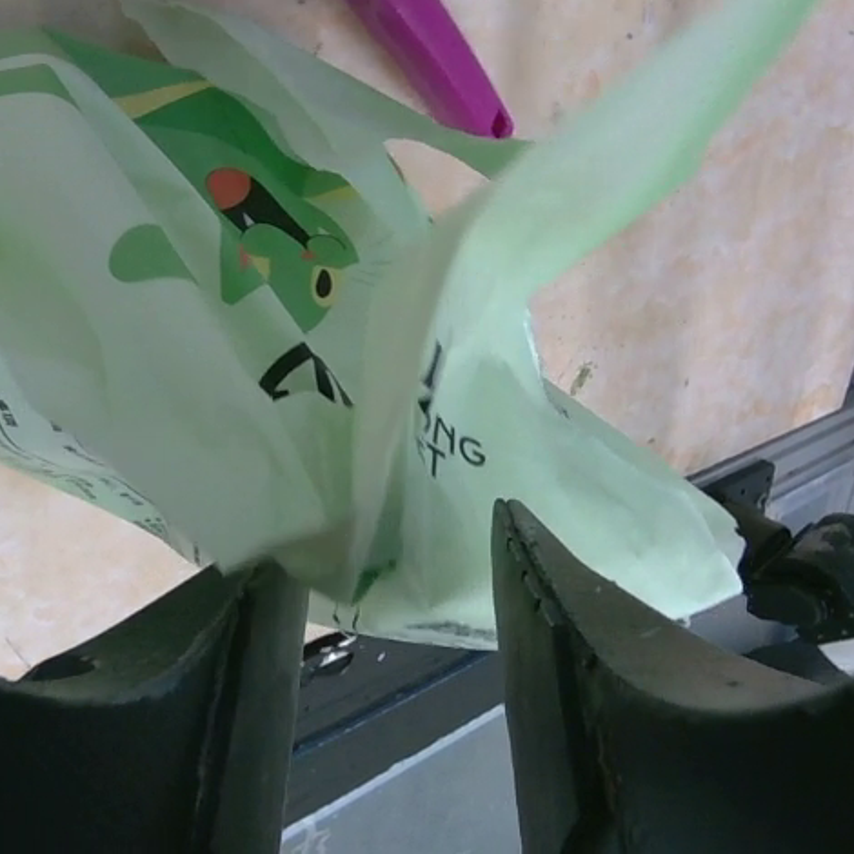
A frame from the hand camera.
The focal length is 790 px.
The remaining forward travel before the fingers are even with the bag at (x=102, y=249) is 3 cm.
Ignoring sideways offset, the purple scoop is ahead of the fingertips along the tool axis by 22 cm.
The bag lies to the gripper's left.
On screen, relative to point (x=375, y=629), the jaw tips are higher.
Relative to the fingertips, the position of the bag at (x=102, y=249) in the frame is higher.
